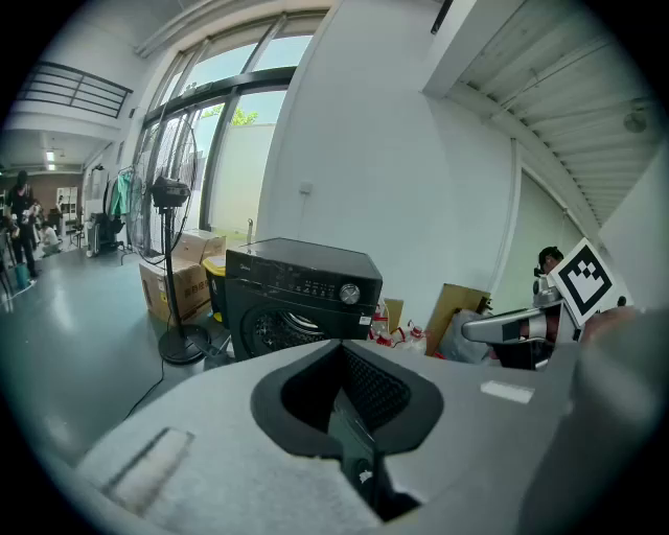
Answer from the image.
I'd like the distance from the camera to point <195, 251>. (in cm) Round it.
114 cm
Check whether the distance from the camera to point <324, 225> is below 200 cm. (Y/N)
Y
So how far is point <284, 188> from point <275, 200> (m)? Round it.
0.12 m
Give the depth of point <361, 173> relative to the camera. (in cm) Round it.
110 cm
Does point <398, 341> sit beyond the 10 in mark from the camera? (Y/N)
Y
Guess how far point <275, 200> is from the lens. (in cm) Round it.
118 cm
